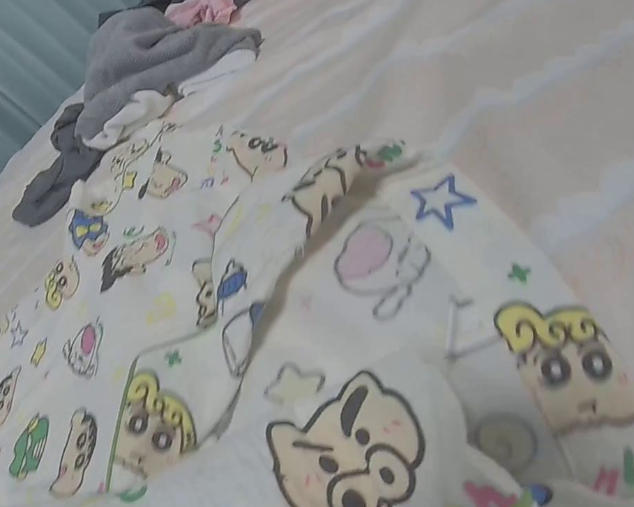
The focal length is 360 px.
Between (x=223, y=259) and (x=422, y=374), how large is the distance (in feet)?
0.35

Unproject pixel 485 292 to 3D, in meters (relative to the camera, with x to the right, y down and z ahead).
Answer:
(0.057, 0.011, 0.124)

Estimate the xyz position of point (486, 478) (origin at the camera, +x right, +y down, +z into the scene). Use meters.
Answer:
(0.048, 0.054, 0.083)

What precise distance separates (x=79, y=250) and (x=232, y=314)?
0.19m

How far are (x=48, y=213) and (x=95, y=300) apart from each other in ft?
0.86

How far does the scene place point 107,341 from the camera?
181 mm

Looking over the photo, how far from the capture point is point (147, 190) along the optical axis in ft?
0.88

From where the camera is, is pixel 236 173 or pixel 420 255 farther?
pixel 236 173

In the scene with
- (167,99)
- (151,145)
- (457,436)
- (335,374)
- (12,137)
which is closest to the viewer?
(457,436)

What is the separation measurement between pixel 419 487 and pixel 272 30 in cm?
44.7

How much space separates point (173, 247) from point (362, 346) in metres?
0.13

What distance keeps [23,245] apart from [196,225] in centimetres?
36.0

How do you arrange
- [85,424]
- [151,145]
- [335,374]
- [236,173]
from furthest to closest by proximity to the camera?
[151,145]
[236,173]
[85,424]
[335,374]

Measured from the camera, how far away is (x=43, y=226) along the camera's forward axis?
38.7 cm

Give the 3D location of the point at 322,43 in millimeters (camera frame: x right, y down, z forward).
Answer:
(14, -177, 307)

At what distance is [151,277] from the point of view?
20.0 cm

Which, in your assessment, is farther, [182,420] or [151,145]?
[151,145]

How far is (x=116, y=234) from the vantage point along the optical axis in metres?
0.26

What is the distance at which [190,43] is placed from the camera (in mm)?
347

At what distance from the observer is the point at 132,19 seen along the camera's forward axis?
38.9 cm

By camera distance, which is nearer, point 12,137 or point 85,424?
point 85,424

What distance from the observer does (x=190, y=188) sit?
23.5 centimetres

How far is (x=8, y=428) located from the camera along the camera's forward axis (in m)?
0.17
